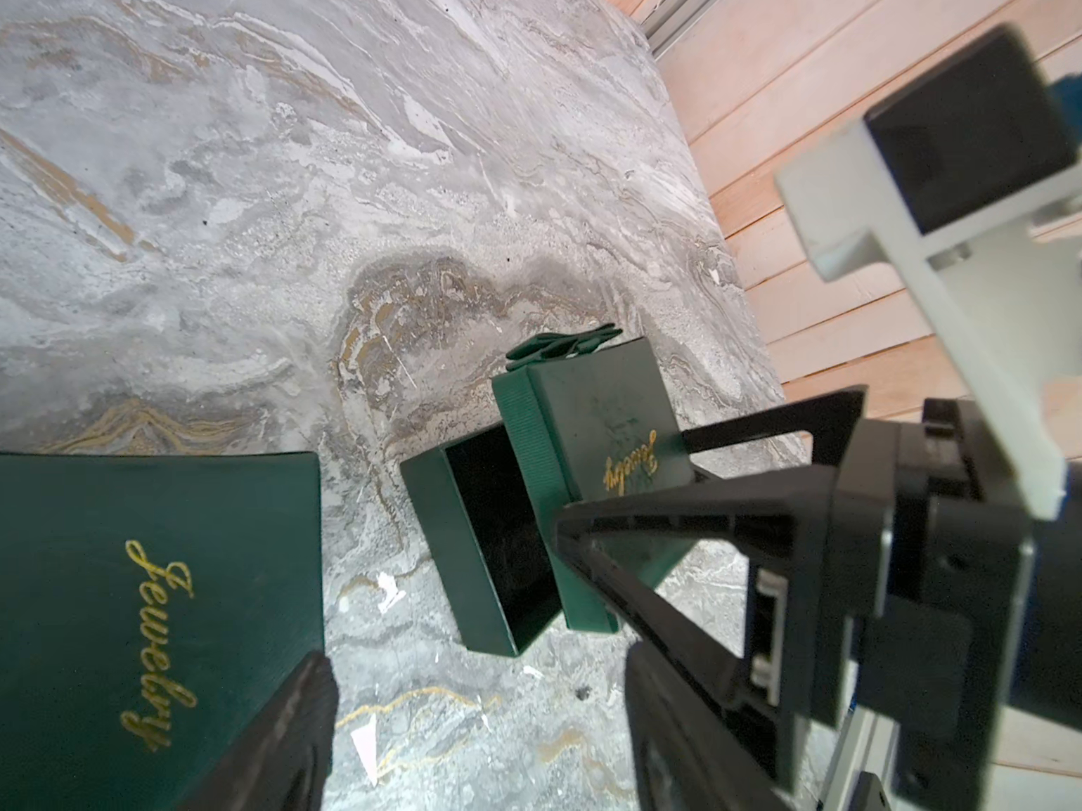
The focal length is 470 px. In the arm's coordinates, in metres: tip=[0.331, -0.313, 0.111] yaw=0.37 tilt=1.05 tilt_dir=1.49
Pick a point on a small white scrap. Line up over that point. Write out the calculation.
Small white scrap: pixel (367, 748)
Going straight down, the gripper lands at: (313, 650)
Error right in the image ≈ 0.024 m
Error up in the image ≈ -0.030 m
Image right, in the arm's axes = (cos(yaw), sin(yaw)) = (cos(0.37), sin(0.37)) = (0.932, 0.362)
Image up, in the arm's axes = (-sin(yaw), cos(yaw)) = (-0.362, 0.932)
Move = error right · image right + error up · image up = 0.024 · (0.932, 0.362) + (-0.030) · (-0.362, 0.932) = (0.033, -0.019) m
Goal = tip + move = (0.331, -0.313) + (0.033, -0.019) = (0.364, -0.332) m
Length of the move = √(0.033² + (-0.019)²) = 0.038 m
Lined up already (within 0.02 m)? 0.038 ≥ 0.02, so no
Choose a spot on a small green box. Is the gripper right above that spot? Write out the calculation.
Small green box: pixel (465, 487)
Going straight down, the gripper lands at: (313, 650)
Error right in the image ≈ 0.044 m
Error up in the image ≈ 0.055 m
Image right, in the arm's axes = (cos(yaw), sin(yaw)) = (cos(0.37), sin(0.37)) = (0.932, 0.362)
Image up, in the arm's axes = (-sin(yaw), cos(yaw)) = (-0.362, 0.932)
Move = error right · image right + error up · image up = 0.044 · (0.932, 0.362) + 0.055 · (-0.362, 0.932) = (0.021, 0.067) m
Goal = tip + move = (0.331, -0.313) + (0.021, 0.067) = (0.352, -0.246) m
Length of the move = √(0.021² + 0.067²) = 0.070 m
Lined up (within 0.02 m)? 0.070 ≥ 0.02, so no
